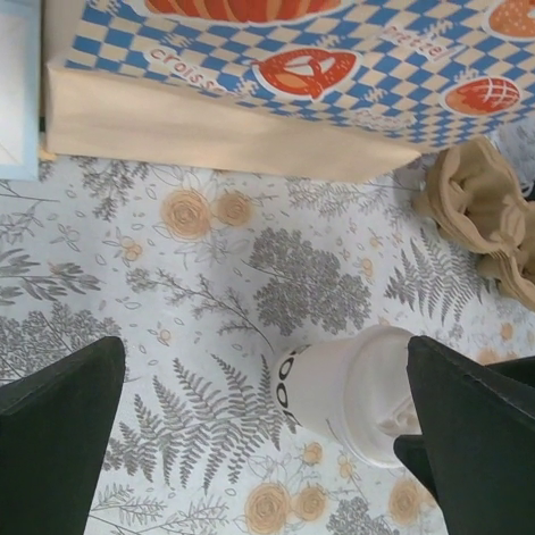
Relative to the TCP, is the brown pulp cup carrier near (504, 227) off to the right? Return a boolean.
True
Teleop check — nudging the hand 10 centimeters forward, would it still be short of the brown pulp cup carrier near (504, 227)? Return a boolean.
True
